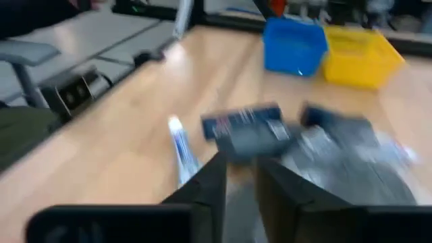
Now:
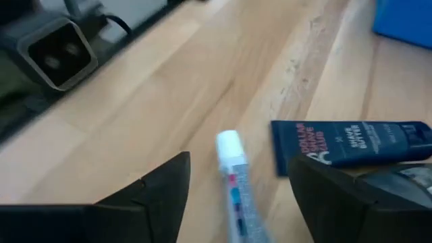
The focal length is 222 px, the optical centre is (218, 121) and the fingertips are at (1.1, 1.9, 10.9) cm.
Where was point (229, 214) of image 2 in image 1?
[177, 157]
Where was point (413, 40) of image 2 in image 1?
[286, 71]
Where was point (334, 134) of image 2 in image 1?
[234, 119]
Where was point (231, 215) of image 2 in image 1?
[178, 157]
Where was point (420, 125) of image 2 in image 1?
[276, 109]
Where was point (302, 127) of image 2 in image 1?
[218, 118]
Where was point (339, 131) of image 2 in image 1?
[238, 118]
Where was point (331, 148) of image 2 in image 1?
[232, 123]
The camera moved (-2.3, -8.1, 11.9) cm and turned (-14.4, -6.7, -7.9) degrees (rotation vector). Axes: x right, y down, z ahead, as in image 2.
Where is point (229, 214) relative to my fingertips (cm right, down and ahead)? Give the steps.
Same point in image 1: (177, 157)
Lens distortion: small
With the camera's turn undone = (177, 157) rotated by (14.4, 6.7, 7.9) degrees = (203, 97)
Parallax in y = 97 - 214 = -117 px
Pixels from centre = 97 - 121 = -24 px
Depth = (focal length * move down - pixels from centre * move ahead) / parallax = (222 * (-8.1) - (-24) * 11.9) / (-117) = (-1798.2 - (-285.6)) / (-117) = -1512.6 / (-117) = 12.9 cm
Right of the camera = (x - centre x) * depth / focal length = (229 - 218) * 12.9 / 222 = 0.6 cm
Down from the camera = (y - centre y) * depth / focal length = (214 - 121) * 12.9 / 222 = 5.4 cm
Offset = (right, down, depth) - fingertips = (0.6, 5.4, 12.9) - (1.1, 1.9, 10.9) = (-0.5, 3.5, 2.0) cm
Is that point where the fingertips would close? no
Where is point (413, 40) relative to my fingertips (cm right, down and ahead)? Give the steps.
Same point in image 1: (286, 71)
Lens distortion: small
With the camera's turn undone = (286, 71) rotated by (14.4, 6.7, 7.9) degrees = (335, 17)
Parallax in x = 335 - 413 = -78 px
Pixels from centre = 335 - 218 = 117 px
Depth = (focal length * move right - pixels from centre * move ahead) / parallax = (222 * (-2.3) - 117 * 11.9) / (-78) = (-510.6 - 1392.3) / (-78) = -1902.9 / (-78) = 24.4 cm
Right of the camera: about 21.7 cm
Down from the camera: about -9.1 cm
Offset = (right, down, depth) - fingertips = (21.7, -9.1, 24.4) - (1.1, 1.9, 10.9) = (20.6, -11.0, 13.5) cm
Is that point where the fingertips would close? no
